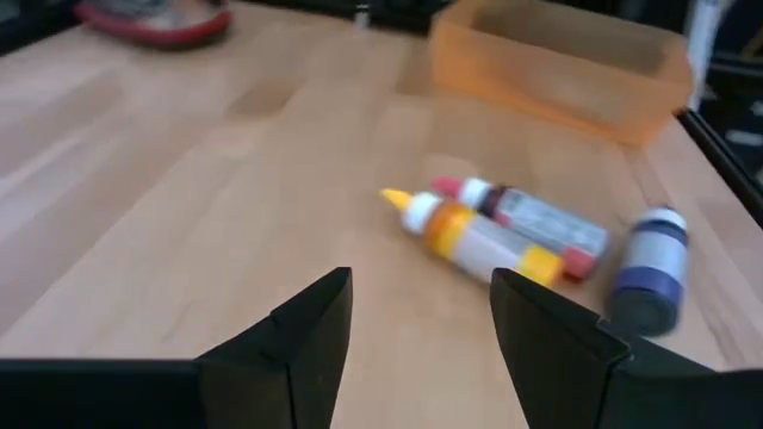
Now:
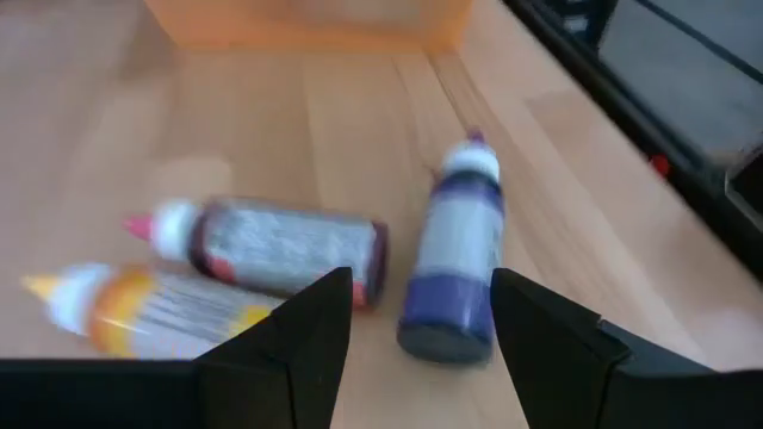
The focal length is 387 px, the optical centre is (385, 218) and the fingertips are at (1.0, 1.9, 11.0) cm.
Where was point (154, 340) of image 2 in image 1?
[474, 247]
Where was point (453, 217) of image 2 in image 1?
[659, 243]
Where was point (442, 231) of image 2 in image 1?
[651, 248]
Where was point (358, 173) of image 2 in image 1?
[569, 204]
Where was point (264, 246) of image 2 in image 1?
[537, 218]
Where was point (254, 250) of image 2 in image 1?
[530, 218]
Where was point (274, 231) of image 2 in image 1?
[547, 213]
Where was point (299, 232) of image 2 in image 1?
[562, 218]
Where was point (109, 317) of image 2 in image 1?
[445, 228]
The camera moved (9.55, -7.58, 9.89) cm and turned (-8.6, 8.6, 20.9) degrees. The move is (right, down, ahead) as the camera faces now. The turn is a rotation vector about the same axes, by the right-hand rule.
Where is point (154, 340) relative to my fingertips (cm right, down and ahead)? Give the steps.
Match in image 1: (474, 247)
Lens distortion: small
Without the rotation = (474, 247) rotated by (8.6, -8.6, -20.9) degrees = (410, 167)
Disparity in x = 410 − 154 = 256 px
Pixels from centre = 410 − 385 = 25 px
Depth = (focal length × move right − pixels from centre × move ahead) / disparity = (387 × 9.55 − 25 × 9.89) / 256 = (3695.85 − 247.25) / 256 = 3448.6 / 256 = 13.5 cm
Right of the camera = (x − centre x) × depth / focal length = (154 − 385) × 13.5 / 387 = -8.1 cm
Down from the camera = (y − centre y) × depth / focal length = (340 − 218) × 13.5 / 387 = 4.3 cm
From the fingertips = (right, down, depth) − fingertips = (-8.1, 4.3, 13.5) − (1.0, 1.9, 11.0) = (-9.1, 2.4, 2.5) cm
Would closing now pinch that exact spot? no
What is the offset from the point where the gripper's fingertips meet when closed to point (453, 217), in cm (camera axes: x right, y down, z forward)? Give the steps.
Match in image 1: (659, 243)
Lens distortion: small
Without the rotation = (659, 243) rotated by (8.6, -8.6, -20.9) degrees = (567, 103)
Disparity in x = 567 − 453 = 114 px
Pixels from centre = 567 − 385 = 182 px
Depth = (focal length × move right − pixels from centre × move ahead) / disparity = (387 × 9.55 − 182 × 9.89) / 114 = (3695.85 − 1799.98) / 114 = 1895.87 / 114 = 16.6 cm
Right of the camera = (x − centre x) × depth / focal length = (453 − 385) × 16.6 / 387 = 2.9 cm
Down from the camera = (y − centre y) × depth / focal length = (217 − 218) × 16.6 / 387 = 0.0 cm
From the fingertips = (right, down, depth) − fingertips = (2.9, 0.0, 16.6) − (1.0, 1.9, 11.0) = (1.9, -1.9, 5.6) cm
Would closing now pinch that exact spot? no
